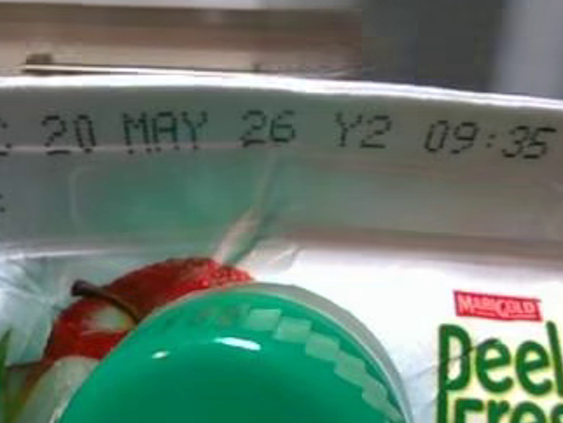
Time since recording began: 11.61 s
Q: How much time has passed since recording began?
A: 11.61 s
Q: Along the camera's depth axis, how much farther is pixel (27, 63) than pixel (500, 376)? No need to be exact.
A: Along the optical axis, pixel (27, 63) is offset behind pixel (500, 376) by 0.47 meters.
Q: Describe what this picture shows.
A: A close-up of the top of a white Marigold carton with a green cap, a picture of a red apple and a printed date code along its top edge.
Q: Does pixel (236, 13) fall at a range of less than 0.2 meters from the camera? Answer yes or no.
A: no
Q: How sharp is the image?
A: Slightly blurry
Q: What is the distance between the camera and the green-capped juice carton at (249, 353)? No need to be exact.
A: The camera is separated from the green-capped juice carton at (249, 353) by 0.06 meters.
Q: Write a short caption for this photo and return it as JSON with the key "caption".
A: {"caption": "Close-up of a Marigold carton with a green cap and a printed date"}
